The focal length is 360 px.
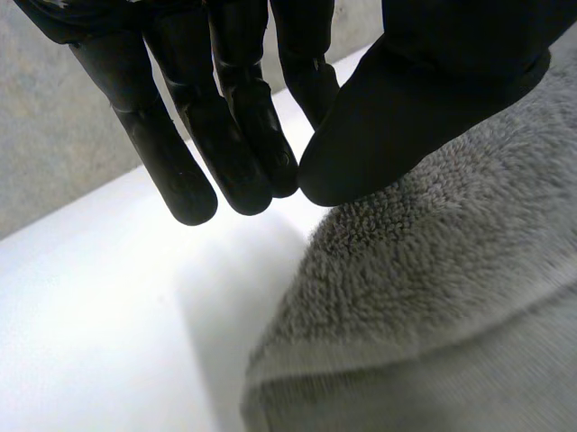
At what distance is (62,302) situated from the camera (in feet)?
1.178

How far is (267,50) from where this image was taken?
1.946 feet

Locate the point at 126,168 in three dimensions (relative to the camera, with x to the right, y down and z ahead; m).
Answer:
(-0.260, -0.081, 0.564)

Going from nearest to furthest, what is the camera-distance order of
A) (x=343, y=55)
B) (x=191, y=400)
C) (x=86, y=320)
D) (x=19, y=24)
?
(x=191, y=400), (x=86, y=320), (x=19, y=24), (x=343, y=55)

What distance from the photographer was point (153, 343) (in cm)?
28.4

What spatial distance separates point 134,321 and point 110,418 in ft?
0.262

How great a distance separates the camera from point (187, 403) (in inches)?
9.37

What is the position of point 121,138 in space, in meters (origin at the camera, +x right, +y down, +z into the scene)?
(-0.260, -0.125, 0.545)

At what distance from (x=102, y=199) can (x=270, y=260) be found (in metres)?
0.339

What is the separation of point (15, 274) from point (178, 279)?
254 millimetres

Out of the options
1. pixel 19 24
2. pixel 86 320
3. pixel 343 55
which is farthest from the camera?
pixel 343 55

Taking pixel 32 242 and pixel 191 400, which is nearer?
pixel 191 400

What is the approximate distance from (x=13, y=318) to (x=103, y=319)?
0.123 m

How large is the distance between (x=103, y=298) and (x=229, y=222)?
14.3 centimetres

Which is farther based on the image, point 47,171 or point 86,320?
point 47,171

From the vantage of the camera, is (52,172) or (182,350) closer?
(182,350)

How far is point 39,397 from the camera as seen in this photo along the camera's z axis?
0.910 ft

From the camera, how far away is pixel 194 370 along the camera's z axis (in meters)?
0.255

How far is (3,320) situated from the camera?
366 mm

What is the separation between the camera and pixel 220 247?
0.346 m

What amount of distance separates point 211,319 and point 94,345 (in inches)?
4.36

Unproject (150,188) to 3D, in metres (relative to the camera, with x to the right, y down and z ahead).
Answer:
(-0.194, -0.043, 0.492)

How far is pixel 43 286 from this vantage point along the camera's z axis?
1.287ft
